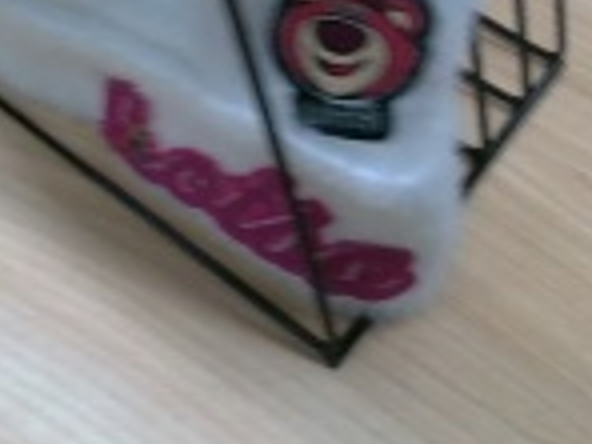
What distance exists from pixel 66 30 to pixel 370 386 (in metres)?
0.134

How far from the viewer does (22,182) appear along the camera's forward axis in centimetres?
27.3

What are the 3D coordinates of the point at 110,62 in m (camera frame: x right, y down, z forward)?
(-0.052, -0.045, 0.236)

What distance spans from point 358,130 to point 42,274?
0.361ft

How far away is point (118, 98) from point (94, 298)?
0.196 feet

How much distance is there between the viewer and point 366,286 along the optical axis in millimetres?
251

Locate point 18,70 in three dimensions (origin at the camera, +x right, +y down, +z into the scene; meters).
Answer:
(-0.089, -0.049, 0.270)

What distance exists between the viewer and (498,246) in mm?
291

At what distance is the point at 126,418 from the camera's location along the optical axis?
241 millimetres

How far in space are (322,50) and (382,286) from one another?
3.09 inches

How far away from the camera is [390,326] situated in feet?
0.882

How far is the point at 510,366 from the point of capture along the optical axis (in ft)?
0.882

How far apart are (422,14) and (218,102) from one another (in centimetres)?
5.9

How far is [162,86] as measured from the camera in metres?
0.228

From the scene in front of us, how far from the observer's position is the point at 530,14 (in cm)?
35.3

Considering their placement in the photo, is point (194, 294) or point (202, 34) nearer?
point (202, 34)

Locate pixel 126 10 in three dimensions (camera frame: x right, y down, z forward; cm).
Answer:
(-4.5, -5.7, 22.5)

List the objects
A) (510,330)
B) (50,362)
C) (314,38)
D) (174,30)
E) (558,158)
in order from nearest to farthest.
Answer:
(314,38) < (174,30) < (50,362) < (510,330) < (558,158)

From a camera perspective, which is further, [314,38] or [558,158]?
[558,158]

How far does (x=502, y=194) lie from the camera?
0.302 m

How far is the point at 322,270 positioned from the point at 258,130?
0.050 meters

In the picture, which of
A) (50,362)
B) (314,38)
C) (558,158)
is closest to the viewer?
(314,38)

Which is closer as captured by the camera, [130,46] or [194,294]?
[130,46]
